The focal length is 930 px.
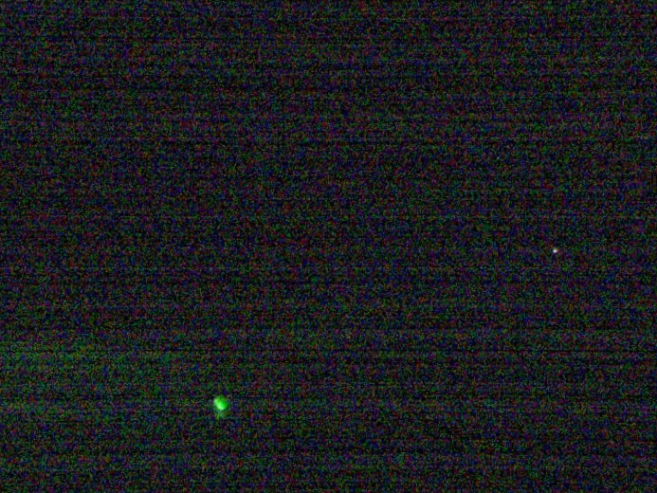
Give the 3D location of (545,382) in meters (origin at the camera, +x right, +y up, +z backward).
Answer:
(0.50, -0.30, -2.12)

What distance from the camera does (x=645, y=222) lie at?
2035 mm

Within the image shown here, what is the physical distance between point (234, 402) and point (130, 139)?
0.87 metres

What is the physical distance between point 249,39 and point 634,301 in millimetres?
1192

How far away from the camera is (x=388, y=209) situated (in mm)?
2391

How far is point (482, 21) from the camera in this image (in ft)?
7.23

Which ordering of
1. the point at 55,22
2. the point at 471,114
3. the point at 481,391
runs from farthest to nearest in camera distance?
the point at 55,22 > the point at 471,114 > the point at 481,391

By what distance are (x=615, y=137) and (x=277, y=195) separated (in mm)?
912

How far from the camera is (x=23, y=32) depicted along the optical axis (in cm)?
308

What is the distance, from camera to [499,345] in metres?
2.12

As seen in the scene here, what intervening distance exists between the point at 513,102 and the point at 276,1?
71 centimetres

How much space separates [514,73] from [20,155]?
1.78m

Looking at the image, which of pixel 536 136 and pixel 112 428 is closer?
pixel 536 136

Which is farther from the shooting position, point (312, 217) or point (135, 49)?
point (135, 49)

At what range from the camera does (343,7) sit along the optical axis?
2.36 meters

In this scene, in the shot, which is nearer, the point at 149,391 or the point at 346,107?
the point at 346,107

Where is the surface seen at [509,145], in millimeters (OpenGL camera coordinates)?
(426, 229, -2191)

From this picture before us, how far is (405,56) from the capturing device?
223 cm

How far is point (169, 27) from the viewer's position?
9.41 ft

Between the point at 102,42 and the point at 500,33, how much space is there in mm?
1395

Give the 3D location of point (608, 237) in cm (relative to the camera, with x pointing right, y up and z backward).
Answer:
(60, 2, -200)

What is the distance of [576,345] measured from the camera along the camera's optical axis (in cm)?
207

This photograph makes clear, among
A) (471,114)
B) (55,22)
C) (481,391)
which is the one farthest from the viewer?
(55,22)
